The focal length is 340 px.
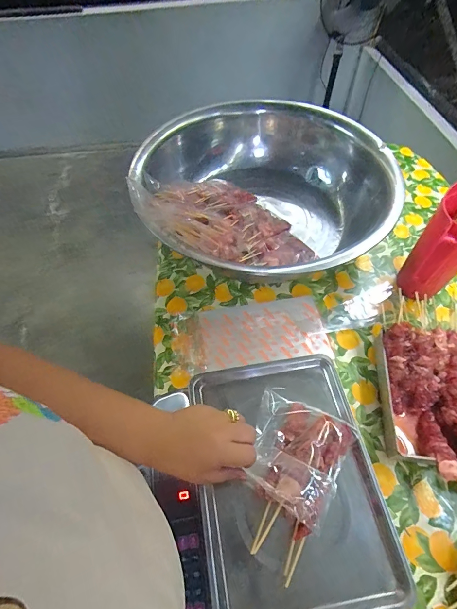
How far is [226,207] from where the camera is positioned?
0.810 meters

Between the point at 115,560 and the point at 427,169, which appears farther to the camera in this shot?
the point at 427,169

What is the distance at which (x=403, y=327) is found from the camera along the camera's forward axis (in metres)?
0.623

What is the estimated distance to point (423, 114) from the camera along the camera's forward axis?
4.676 ft

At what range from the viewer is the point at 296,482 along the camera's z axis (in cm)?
42.9

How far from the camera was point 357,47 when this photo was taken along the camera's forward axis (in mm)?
1825

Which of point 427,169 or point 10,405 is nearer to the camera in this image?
point 10,405

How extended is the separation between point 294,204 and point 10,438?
0.835m

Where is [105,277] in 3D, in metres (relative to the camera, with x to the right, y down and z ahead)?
(-0.634, -0.141, 1.739)

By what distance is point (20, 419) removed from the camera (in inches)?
8.74

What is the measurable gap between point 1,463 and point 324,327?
0.607 meters

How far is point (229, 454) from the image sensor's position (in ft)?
1.318

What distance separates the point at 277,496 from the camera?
0.426m

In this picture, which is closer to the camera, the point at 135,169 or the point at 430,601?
the point at 430,601

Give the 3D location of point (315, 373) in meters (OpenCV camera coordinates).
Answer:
(0.142, 0.112, 0.548)

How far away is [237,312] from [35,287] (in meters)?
1.425

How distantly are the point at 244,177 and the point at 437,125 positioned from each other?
100.8 centimetres

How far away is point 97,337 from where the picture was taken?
5.676 ft

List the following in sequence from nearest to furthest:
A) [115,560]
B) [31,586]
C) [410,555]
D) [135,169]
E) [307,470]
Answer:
[31,586] → [115,560] → [307,470] → [410,555] → [135,169]

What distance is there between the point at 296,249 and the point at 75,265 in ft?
4.560

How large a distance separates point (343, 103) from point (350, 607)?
2401mm

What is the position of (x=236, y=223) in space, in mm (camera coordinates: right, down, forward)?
(18, -184, 764)

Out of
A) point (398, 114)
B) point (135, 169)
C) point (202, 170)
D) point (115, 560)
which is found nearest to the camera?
point (115, 560)
